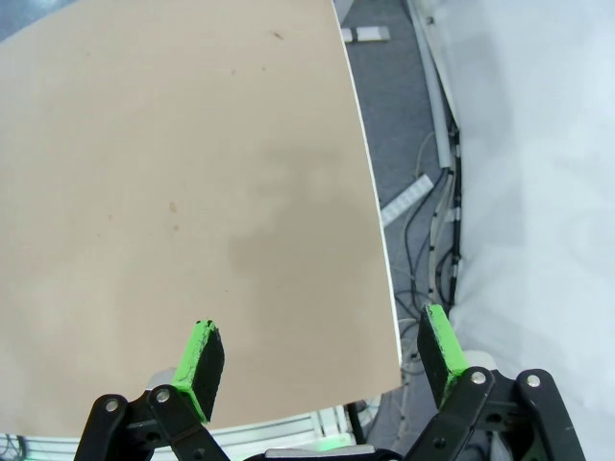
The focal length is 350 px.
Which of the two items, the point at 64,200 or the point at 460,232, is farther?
the point at 460,232

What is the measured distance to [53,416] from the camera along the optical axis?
1.220ft

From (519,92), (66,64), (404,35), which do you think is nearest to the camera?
(66,64)

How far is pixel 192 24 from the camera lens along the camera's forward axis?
33.6 centimetres

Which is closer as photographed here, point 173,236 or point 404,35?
point 173,236

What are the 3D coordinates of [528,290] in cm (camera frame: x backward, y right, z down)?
(-94.1, 69.1, 16.9)

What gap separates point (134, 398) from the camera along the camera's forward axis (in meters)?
0.38

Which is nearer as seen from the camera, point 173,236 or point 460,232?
point 173,236

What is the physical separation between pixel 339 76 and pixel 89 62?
301mm

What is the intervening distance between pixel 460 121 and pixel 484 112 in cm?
14.8

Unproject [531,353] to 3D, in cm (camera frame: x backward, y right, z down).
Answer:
(-92.8, 72.5, 38.0)

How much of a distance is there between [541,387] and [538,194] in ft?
3.28

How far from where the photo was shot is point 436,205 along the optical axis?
1.28 metres

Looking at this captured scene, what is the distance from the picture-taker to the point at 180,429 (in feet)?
0.25

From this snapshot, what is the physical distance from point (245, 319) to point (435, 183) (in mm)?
1086

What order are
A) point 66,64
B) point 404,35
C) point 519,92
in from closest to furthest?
point 66,64, point 519,92, point 404,35

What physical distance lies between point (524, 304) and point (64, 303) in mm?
1176

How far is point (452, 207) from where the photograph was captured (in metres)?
1.29

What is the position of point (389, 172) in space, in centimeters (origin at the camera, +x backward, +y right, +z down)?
(-125.5, 30.1, -23.8)

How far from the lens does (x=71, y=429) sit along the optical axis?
378 mm

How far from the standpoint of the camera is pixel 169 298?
1.229 ft

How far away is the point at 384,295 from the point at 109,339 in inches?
13.55

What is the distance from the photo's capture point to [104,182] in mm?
348
